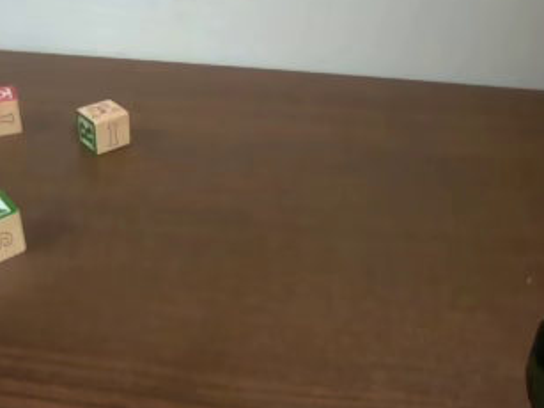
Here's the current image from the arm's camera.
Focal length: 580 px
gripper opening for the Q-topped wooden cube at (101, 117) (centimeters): 4.1
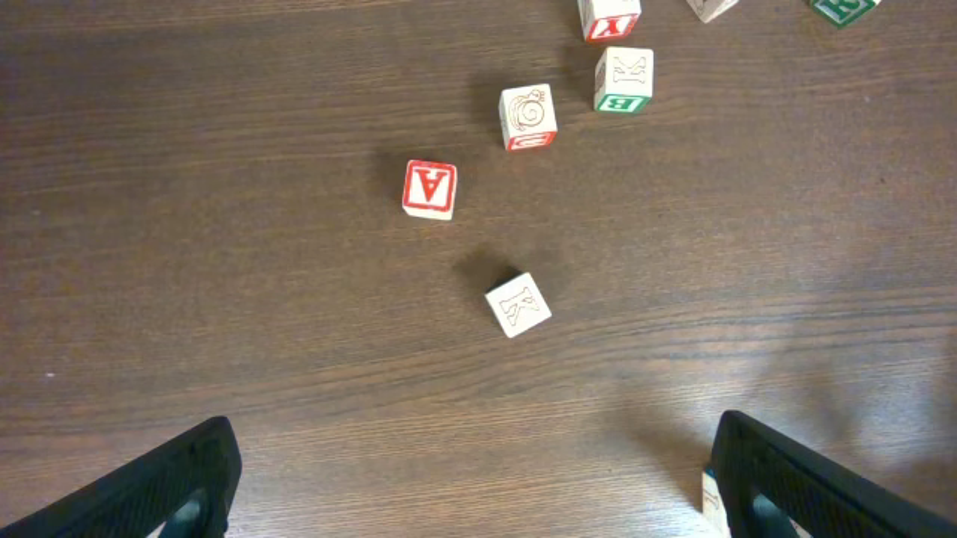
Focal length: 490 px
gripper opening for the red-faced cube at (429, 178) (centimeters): 3.0
